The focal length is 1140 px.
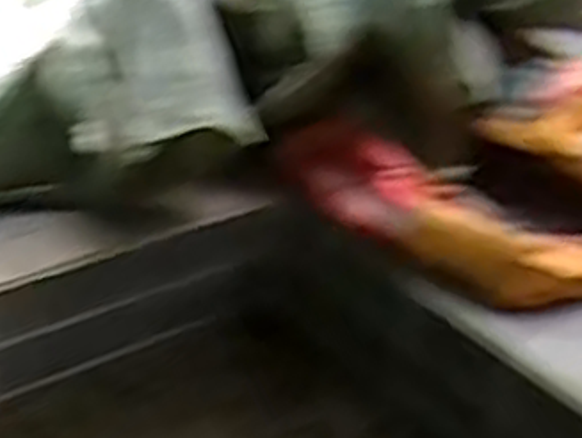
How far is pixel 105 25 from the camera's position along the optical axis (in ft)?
2.881

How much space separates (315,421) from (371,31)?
0.317 meters

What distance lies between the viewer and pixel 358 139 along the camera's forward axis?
922 mm

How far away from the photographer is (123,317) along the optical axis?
931mm

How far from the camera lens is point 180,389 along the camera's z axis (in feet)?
3.079

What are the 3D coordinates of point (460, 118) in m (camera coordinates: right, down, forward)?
(0.135, -0.080, 0.918)

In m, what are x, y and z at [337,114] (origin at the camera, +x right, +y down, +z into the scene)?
(0.037, -0.084, 0.922)

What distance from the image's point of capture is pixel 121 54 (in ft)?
2.865

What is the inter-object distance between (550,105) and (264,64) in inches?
10.72

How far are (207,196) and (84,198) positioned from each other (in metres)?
0.096

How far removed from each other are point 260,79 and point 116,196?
21.3cm

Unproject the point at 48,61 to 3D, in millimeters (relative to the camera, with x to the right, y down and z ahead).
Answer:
(-182, -118, 850)

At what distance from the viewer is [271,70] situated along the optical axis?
3.356 feet

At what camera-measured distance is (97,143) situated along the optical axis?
78.0 cm

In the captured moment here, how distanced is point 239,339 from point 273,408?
6.5cm

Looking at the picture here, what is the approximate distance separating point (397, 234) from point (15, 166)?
0.298 meters

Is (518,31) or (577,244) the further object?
(518,31)

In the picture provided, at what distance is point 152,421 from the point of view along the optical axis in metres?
0.908

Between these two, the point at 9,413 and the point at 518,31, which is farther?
the point at 518,31

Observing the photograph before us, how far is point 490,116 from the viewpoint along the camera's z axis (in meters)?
0.907
